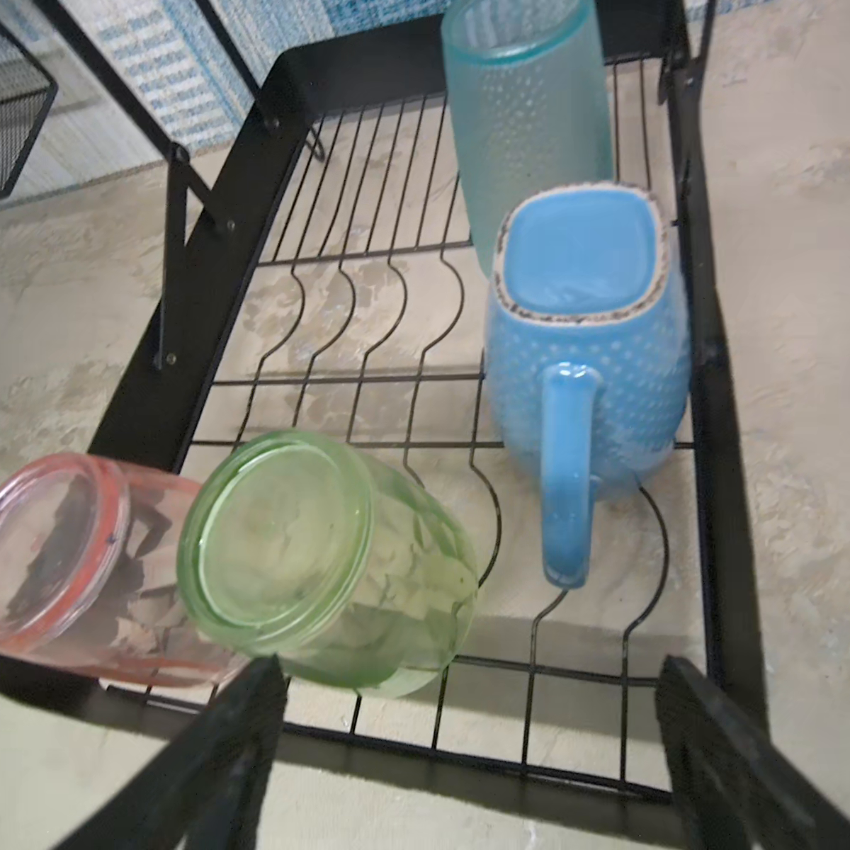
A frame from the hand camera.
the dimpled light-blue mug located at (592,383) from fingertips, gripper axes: 3.5 cm to the right, 3.5 cm up, 6.7 cm forward
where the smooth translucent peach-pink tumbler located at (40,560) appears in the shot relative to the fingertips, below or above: above
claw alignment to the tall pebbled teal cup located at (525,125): 2.1 cm to the right, 10.1 cm up
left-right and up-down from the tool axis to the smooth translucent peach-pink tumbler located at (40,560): 14.7 cm to the left, 2.4 cm down
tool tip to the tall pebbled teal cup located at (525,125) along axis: 15.9 cm
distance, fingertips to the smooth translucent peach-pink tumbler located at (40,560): 16.1 cm
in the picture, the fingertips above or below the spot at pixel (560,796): above
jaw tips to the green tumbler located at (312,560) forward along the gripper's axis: 4.6 cm
